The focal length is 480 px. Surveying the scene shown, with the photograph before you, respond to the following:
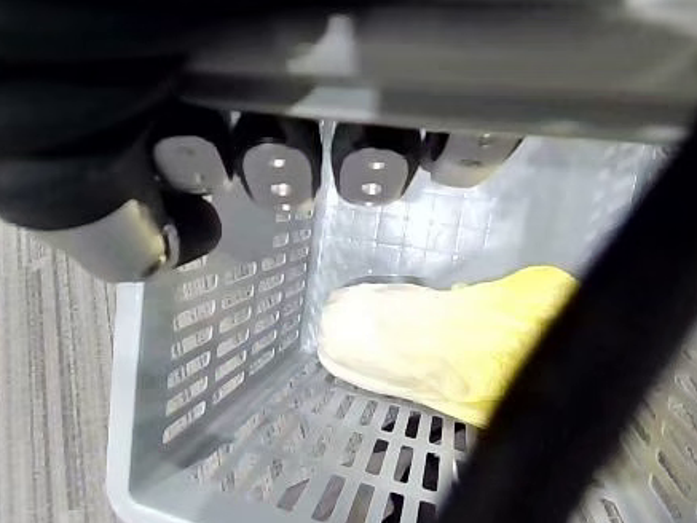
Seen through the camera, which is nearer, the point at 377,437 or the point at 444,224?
the point at 377,437

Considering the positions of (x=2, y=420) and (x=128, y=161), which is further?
(x=2, y=420)

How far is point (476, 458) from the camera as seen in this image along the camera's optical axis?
0.264 ft

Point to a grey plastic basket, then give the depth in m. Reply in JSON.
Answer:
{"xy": [216, 383], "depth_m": 0.278}

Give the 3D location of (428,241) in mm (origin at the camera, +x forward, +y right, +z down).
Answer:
(364, 58, -15)

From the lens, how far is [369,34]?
0.062 m

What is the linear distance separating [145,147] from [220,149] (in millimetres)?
12

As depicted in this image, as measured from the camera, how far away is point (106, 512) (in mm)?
696

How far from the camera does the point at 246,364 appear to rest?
1.007ft

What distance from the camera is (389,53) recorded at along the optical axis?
62 mm

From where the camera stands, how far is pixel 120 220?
7.8 centimetres

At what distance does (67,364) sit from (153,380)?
0.655m

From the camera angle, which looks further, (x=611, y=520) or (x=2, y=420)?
(x=2, y=420)

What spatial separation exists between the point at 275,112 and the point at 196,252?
0.048 meters

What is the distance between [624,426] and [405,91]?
0.058 meters

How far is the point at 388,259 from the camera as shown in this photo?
0.370 m

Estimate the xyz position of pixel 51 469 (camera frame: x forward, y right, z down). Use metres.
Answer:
(0.724, -0.465, 0.327)

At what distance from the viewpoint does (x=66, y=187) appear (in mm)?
65

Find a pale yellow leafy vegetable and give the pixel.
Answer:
(439, 345)
